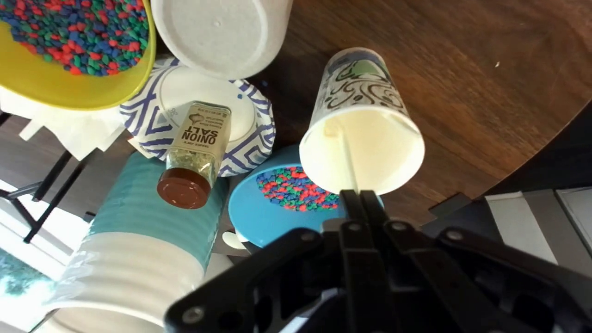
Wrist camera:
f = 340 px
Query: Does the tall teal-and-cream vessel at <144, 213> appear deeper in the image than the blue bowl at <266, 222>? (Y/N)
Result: N
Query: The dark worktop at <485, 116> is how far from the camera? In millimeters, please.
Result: Roughly 352 mm.
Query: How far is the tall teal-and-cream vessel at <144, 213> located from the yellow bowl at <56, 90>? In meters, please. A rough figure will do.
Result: Straight line: 0.14 m.
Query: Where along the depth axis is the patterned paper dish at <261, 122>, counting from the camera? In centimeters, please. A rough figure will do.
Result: About 34 cm from the camera.
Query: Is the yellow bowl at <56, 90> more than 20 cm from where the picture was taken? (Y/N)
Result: Y
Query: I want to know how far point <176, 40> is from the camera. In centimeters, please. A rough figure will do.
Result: 21 cm.
